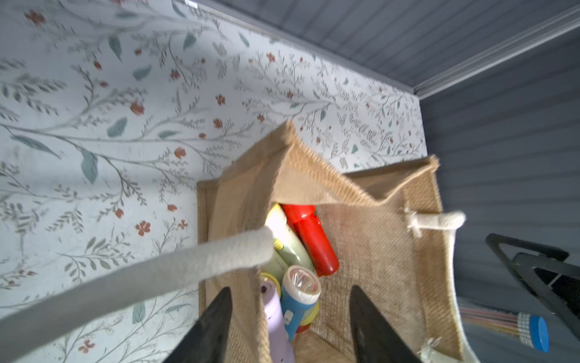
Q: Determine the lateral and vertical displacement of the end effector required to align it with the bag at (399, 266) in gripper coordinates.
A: The gripper should go 127 millimetres right and 99 millimetres down.
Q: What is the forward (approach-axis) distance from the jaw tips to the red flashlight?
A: 161 millimetres ahead.
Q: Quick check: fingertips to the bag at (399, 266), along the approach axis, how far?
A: Approx. 103 millimetres.
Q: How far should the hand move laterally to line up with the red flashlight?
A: Just about 16 millimetres right.
